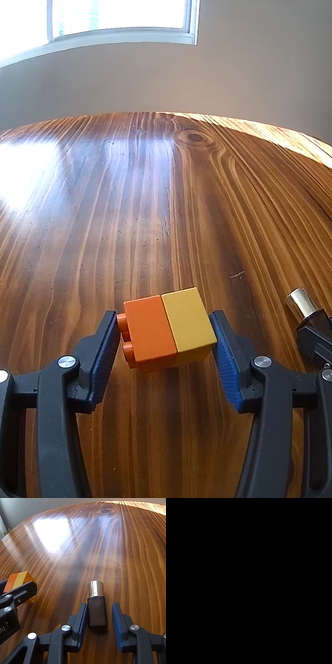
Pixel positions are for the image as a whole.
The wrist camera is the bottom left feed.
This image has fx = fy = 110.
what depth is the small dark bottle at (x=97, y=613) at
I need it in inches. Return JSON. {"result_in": 4}
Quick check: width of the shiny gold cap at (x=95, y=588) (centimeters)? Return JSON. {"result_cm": 2}
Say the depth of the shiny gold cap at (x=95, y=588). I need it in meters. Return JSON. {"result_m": 0.14}
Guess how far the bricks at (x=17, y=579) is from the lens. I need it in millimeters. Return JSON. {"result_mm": 123}
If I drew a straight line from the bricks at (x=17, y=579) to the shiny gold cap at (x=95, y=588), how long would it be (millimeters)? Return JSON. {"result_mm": 106}
